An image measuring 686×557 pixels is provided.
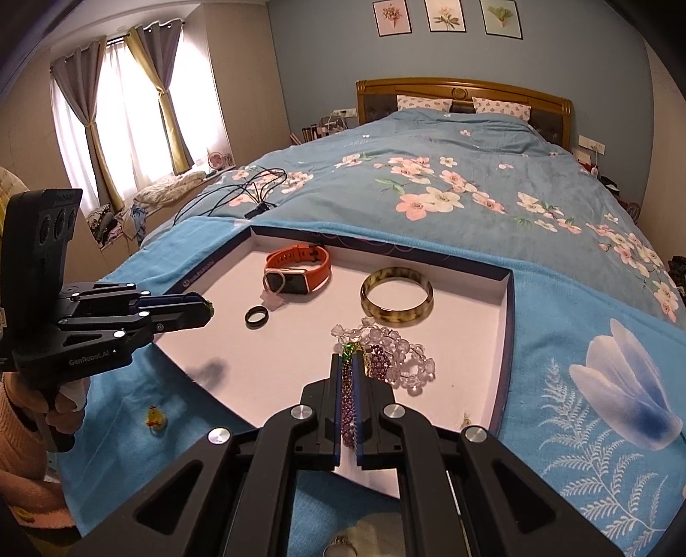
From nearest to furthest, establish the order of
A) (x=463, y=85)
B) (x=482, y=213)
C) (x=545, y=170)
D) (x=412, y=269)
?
1. (x=412, y=269)
2. (x=482, y=213)
3. (x=545, y=170)
4. (x=463, y=85)

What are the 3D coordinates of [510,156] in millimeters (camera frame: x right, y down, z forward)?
(755, -641, 896)

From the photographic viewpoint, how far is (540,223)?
0.449 metres

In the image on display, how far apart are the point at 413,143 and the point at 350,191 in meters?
0.533

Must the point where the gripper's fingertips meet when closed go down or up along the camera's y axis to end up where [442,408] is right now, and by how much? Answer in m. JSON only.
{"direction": "down", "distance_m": 0.033}

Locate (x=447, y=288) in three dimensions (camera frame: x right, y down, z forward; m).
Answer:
(0.091, -0.008, 0.221)

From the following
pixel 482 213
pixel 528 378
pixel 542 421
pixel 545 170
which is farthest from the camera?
pixel 545 170

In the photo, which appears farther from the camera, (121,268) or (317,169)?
(317,169)

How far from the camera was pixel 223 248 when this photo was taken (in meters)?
0.284

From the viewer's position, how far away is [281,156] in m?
1.131

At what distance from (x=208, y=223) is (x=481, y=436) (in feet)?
1.632

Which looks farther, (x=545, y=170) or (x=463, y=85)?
(x=463, y=85)

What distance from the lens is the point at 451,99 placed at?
1.452 metres

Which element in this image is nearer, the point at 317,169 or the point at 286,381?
the point at 286,381

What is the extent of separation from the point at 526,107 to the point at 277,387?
2.149 m

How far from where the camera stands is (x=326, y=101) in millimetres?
2062

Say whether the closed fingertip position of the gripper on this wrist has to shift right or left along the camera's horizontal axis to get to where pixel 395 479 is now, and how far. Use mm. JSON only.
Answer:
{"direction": "right", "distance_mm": 27}

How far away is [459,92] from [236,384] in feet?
7.302

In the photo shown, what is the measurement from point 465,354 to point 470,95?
212.6 cm

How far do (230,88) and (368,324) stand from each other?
8.753 feet

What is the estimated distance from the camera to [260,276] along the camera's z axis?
27.7cm

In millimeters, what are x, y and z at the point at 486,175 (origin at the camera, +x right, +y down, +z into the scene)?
(455, -389, 691)

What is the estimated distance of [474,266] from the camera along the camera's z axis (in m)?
0.204

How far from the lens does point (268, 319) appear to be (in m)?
0.224

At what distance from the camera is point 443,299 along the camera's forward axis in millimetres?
215

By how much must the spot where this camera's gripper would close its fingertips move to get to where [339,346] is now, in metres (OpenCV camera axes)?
(-0.005, 0.001, 0.065)

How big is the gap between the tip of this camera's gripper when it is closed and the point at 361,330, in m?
0.071
